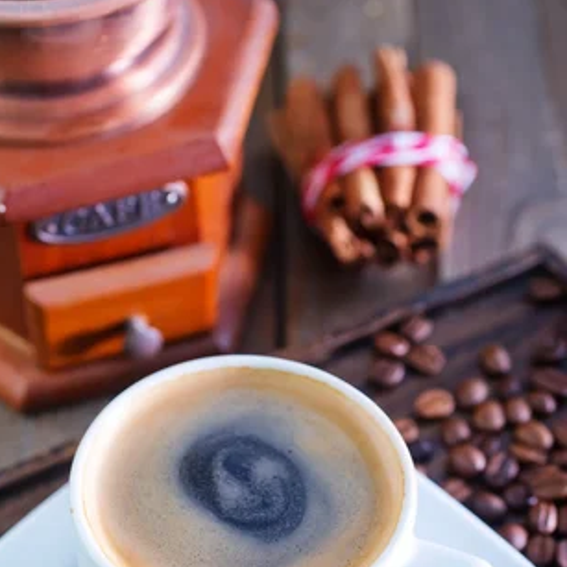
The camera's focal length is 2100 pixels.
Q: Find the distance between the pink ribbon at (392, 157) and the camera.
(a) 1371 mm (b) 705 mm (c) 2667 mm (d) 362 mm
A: (b) 705 mm
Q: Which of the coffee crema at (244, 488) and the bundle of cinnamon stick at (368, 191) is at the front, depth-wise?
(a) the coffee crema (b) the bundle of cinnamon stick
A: (a) the coffee crema
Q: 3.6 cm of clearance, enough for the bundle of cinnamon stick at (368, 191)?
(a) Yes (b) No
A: (b) No
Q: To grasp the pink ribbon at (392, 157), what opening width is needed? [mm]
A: 11 mm
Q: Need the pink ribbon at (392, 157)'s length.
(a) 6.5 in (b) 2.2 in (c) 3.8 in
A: (b) 2.2 in
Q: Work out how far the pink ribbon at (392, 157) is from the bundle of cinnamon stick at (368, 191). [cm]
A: 1.7 cm
